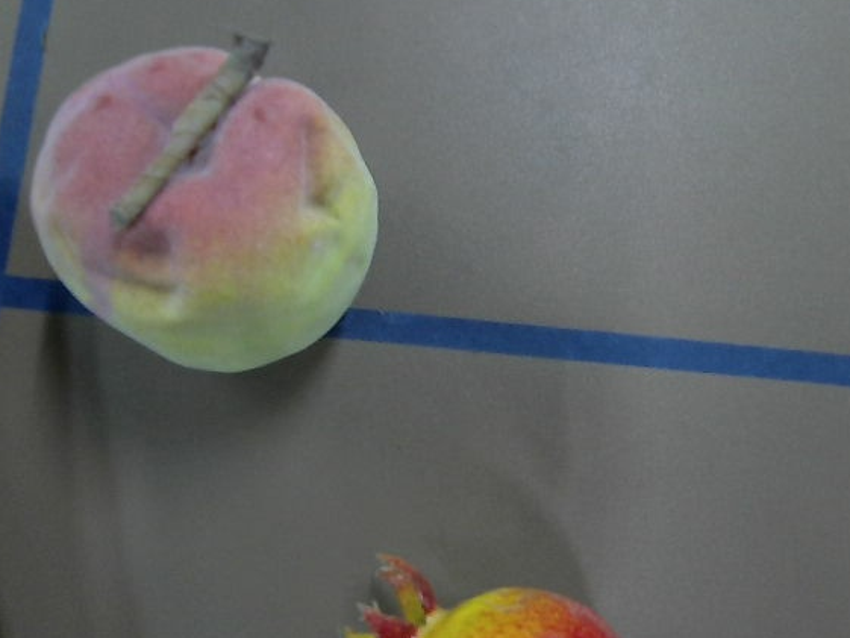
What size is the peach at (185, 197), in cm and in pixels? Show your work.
True span ≈ 8.1 cm
Endpoints: (49, 129), (359, 284)
Span in pixels = √((359 − 49)² + (284 − 129)²) = 347 px
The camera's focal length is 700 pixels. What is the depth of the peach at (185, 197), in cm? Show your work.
Distance = focal length × true span / span in pixels = 700 × 8.1 / 347 = 16.3 cm
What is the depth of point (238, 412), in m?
0.212
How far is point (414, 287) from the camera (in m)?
0.220
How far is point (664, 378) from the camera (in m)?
0.219
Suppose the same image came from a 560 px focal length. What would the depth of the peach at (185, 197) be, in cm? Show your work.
Distance = focal length × true span / span in pixels = 560 × 8.1 / 347 = 13.1 cm
